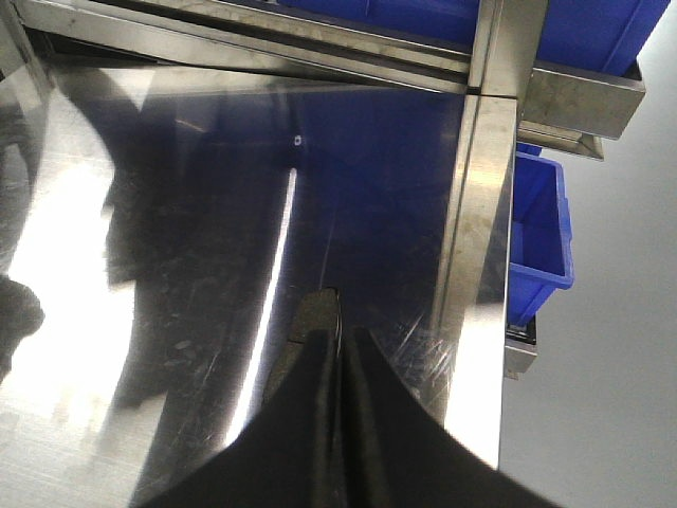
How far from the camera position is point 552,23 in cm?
60.9

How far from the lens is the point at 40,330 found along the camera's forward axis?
1.236 feet

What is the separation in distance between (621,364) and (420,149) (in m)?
0.94

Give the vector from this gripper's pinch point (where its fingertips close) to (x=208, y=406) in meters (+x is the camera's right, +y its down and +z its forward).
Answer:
(-0.082, 0.078, 0.210)

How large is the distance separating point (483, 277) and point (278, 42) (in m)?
0.41

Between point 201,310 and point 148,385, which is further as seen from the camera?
point 201,310

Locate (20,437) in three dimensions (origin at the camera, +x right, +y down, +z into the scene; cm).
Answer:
(-19.3, 12.3, 32.0)

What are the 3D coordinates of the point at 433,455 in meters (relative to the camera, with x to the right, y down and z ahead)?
(0.012, 0.029, 0.069)

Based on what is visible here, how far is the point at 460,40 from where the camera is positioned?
0.64 m

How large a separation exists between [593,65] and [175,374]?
0.58m

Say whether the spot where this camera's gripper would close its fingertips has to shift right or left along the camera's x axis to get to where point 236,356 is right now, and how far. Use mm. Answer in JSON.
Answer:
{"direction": "left", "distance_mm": 69}

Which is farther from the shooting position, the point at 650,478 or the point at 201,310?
the point at 650,478

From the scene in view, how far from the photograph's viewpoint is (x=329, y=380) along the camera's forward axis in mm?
93

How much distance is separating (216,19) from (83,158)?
252mm

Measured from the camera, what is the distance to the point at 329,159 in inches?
20.21

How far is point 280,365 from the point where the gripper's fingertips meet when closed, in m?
0.23

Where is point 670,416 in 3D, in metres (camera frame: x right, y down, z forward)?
(0.695, 0.378, 1.101)

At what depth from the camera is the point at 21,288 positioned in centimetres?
40.5

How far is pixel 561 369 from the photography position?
1.18 meters

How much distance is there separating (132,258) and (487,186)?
31.2cm

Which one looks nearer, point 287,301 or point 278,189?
point 287,301

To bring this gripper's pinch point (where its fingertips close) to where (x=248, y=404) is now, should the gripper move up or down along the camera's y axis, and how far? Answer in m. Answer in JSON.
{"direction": "down", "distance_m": 0.077}

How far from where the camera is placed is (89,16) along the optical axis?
64.7 cm

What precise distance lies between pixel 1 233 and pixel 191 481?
0.47m

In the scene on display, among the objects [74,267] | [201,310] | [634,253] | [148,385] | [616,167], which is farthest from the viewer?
[616,167]

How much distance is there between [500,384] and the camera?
33.6cm

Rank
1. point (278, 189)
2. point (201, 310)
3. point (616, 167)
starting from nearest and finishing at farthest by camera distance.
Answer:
point (201, 310) < point (278, 189) < point (616, 167)
